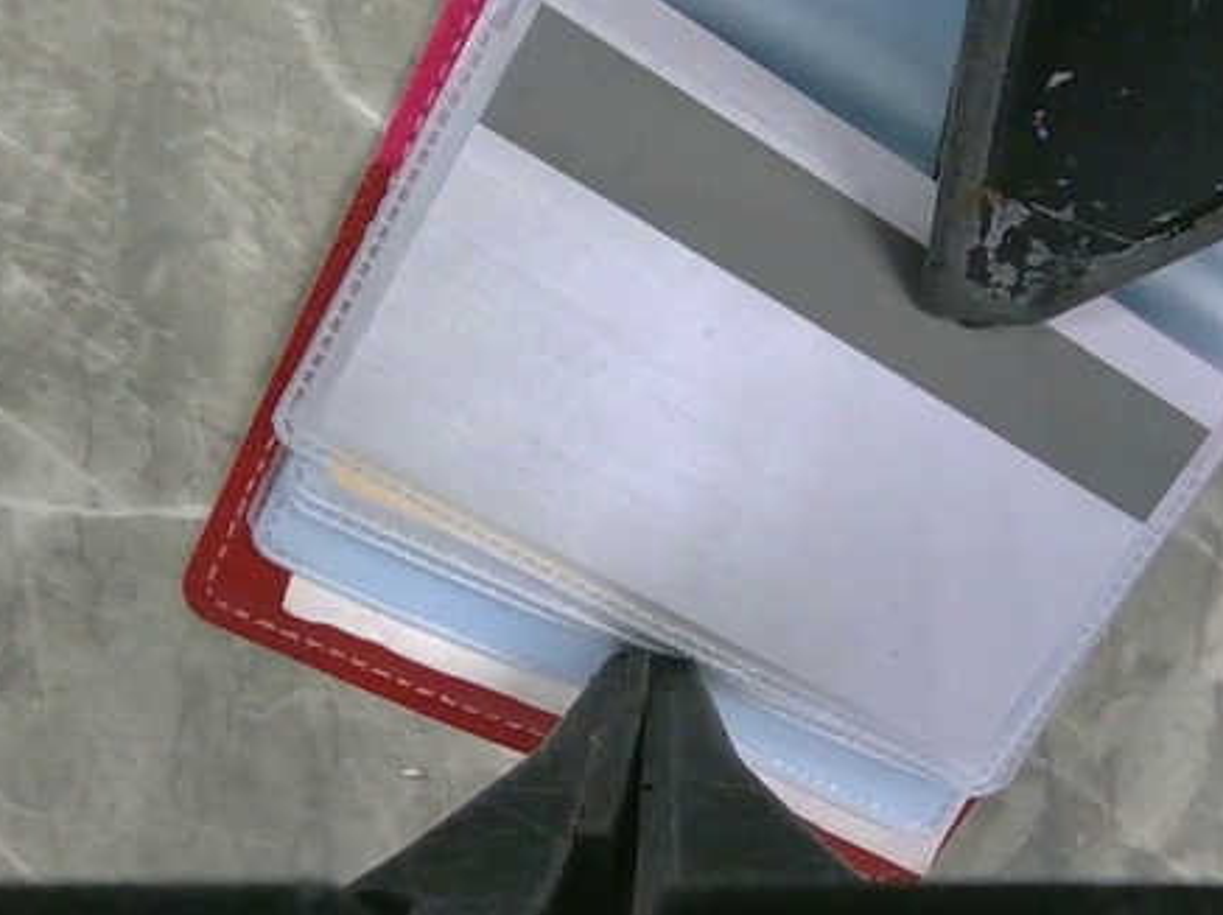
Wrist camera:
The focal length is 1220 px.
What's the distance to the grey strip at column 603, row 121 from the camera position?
12.1 centimeters.
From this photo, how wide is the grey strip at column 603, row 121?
1.3 centimeters.
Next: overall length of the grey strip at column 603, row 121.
8.4 centimeters.
